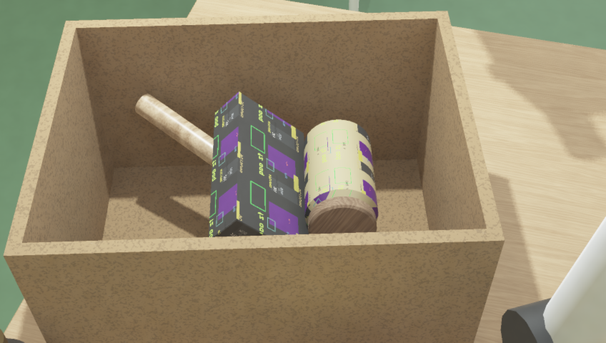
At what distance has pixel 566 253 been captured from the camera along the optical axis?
898 mm

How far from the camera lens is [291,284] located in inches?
26.59

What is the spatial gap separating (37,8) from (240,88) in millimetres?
1833

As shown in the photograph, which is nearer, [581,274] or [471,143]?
[581,274]

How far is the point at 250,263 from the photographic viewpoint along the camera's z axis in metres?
0.650

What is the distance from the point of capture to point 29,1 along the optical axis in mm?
2527

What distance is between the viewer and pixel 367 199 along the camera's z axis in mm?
752

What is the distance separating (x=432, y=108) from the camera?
87.2 cm

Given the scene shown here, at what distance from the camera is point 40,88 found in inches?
88.88

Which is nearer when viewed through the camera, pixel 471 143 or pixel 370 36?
pixel 471 143

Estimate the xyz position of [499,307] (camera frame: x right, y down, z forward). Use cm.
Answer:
(21.0, 14.6, 85.1)

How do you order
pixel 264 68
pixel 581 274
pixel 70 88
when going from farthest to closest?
pixel 264 68 → pixel 70 88 → pixel 581 274

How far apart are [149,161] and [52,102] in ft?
0.787

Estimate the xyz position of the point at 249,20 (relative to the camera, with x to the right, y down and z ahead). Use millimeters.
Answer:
(-55, -157, 829)

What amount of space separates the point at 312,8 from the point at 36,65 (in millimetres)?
1376

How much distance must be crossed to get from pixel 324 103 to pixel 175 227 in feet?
0.734

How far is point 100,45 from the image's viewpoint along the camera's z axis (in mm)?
841

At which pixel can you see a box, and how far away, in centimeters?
(256, 173), 76.4 centimeters
